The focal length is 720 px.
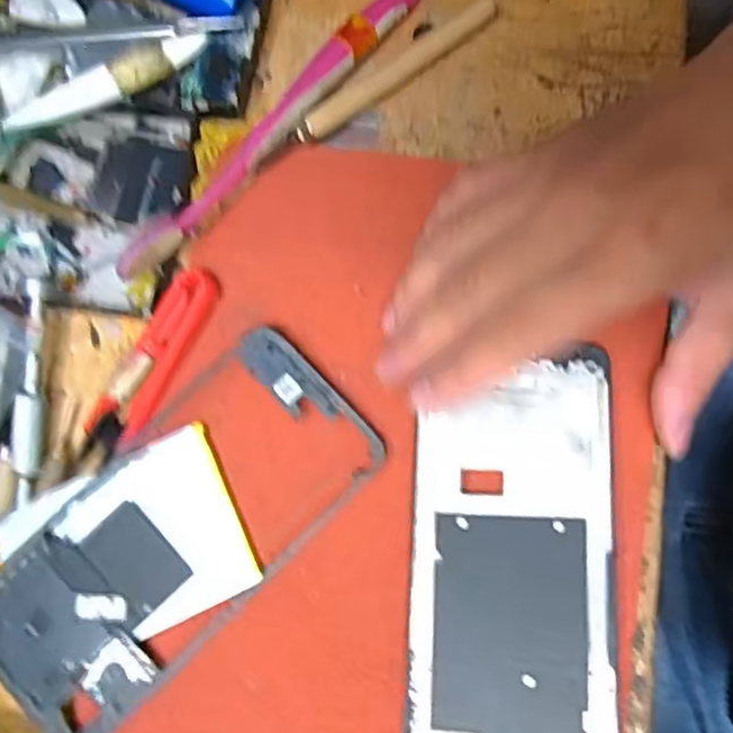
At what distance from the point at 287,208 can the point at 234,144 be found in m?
0.042

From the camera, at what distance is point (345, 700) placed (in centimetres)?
27.2

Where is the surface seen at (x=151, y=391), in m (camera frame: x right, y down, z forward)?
(-0.088, 0.010, 0.301)

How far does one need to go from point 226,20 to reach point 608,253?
0.201 meters

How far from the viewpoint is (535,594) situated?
26.4 cm

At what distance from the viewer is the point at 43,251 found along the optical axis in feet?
1.080

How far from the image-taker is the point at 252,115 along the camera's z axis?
1.091 ft

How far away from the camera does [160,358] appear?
0.305 meters

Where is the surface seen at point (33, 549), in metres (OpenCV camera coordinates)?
(-0.127, 0.070, 0.287)

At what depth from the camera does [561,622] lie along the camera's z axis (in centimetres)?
26.0

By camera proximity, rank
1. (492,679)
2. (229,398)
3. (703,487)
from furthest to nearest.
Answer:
(703,487) > (229,398) > (492,679)

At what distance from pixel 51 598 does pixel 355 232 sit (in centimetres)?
18.6

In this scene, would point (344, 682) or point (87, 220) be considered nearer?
point (344, 682)

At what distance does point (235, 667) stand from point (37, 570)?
84 millimetres

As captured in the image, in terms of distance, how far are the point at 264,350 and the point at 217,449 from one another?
45 millimetres

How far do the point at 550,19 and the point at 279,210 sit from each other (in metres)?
0.154

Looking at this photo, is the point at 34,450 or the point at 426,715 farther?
the point at 34,450

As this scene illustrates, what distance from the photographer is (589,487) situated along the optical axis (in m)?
0.268

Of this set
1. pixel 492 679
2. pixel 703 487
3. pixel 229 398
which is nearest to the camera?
pixel 492 679

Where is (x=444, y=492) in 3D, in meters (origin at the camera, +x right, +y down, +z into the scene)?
(0.030, 0.048, 0.275)

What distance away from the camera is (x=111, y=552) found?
28.6 cm

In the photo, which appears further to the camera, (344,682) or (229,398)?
(229,398)

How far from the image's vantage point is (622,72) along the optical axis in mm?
308
